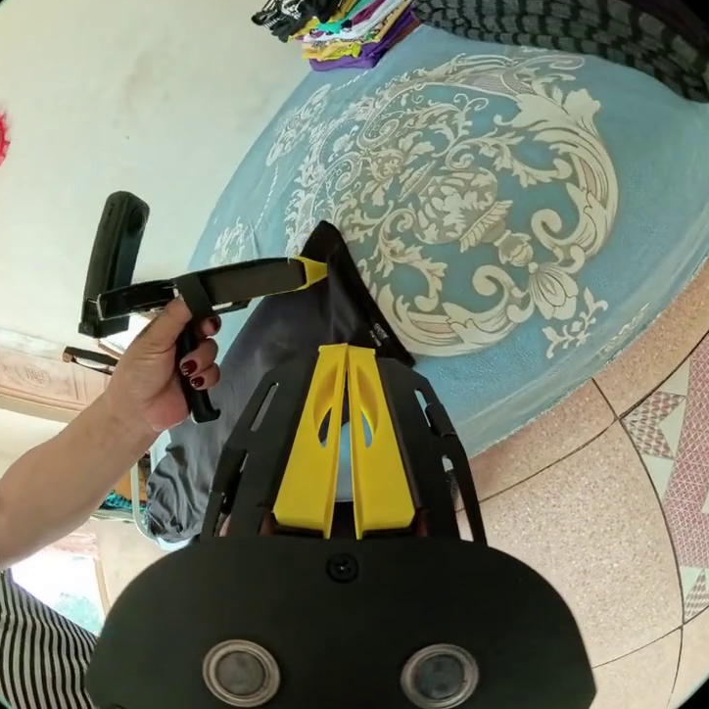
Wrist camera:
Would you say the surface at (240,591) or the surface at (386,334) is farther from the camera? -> It's the surface at (386,334).
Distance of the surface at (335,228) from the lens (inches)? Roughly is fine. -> Somewhere near 11 inches.
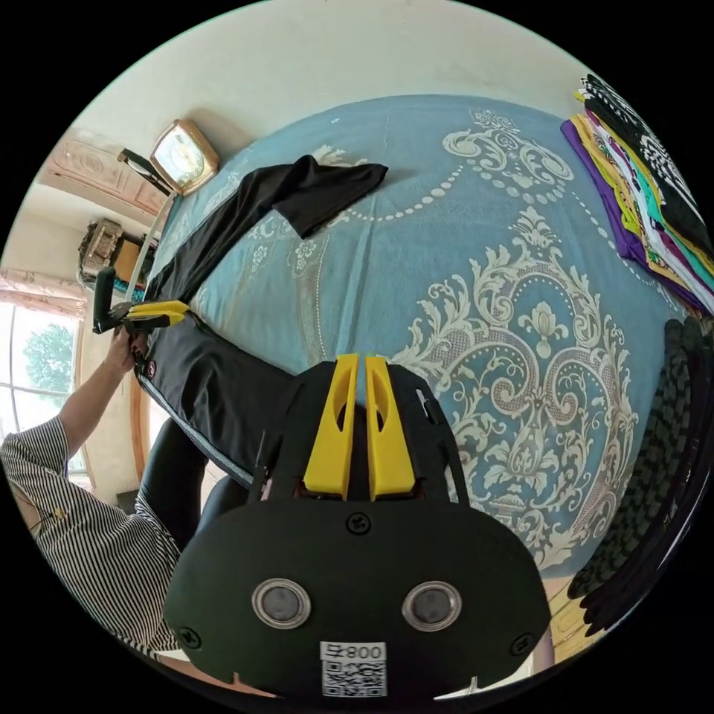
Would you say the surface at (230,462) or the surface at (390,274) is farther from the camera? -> It's the surface at (230,462).
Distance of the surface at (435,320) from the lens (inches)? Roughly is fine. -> Somewhere near 9 inches.
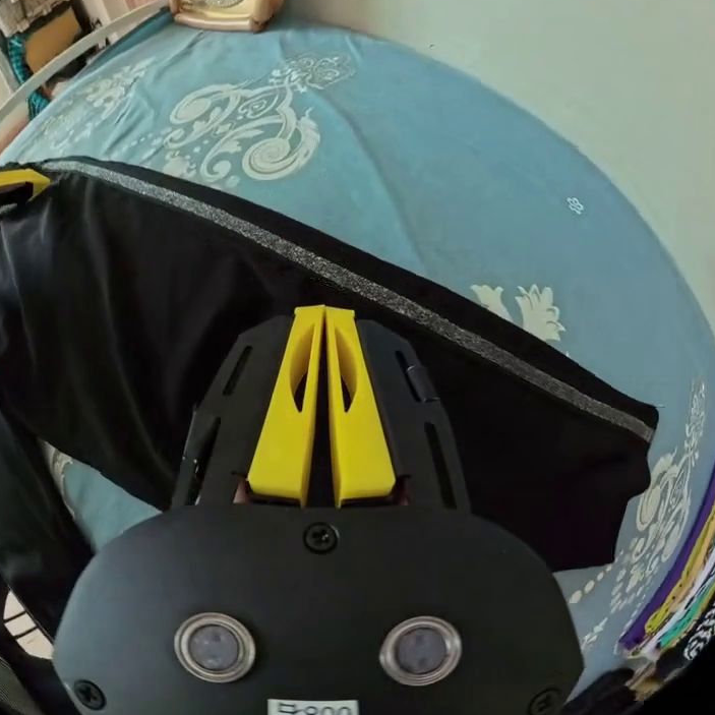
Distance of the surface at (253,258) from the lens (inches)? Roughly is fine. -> Somewhere near 8 inches.
